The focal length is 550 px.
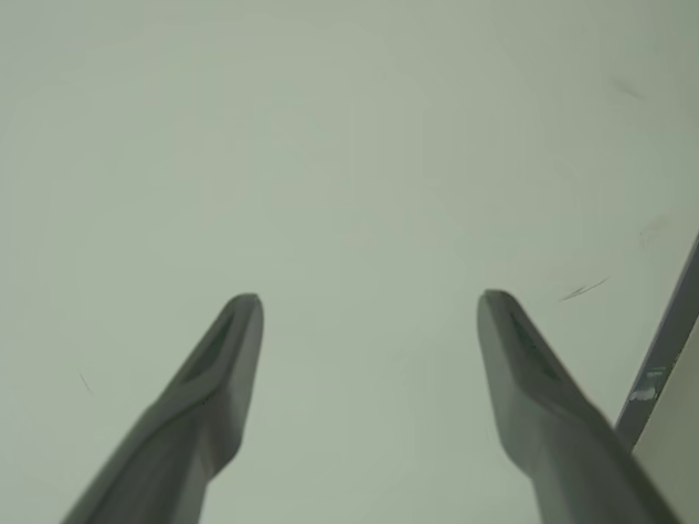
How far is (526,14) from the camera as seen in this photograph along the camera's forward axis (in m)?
0.503

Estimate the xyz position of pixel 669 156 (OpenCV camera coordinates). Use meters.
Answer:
(0.319, -0.105, 0.551)

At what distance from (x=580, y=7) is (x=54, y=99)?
470mm

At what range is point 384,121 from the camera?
1.661 ft

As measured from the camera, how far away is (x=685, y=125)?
56.2 cm

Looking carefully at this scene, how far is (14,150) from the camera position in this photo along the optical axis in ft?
1.553

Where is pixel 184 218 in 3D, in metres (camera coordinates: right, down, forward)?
(-0.149, -0.039, 0.504)

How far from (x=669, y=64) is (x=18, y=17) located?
23.44 inches

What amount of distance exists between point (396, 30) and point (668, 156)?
11.70 inches

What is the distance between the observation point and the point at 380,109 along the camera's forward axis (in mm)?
506

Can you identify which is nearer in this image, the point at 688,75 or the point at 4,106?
the point at 4,106

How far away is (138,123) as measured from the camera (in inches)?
18.89

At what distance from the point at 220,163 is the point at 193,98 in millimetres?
59

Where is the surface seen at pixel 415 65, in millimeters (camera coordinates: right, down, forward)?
(62, -181, 517)

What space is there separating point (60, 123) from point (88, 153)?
34 mm

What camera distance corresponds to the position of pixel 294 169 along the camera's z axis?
500 mm

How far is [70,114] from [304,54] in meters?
0.210

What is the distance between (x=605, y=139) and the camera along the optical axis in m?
0.533

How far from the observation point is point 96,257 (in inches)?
20.11
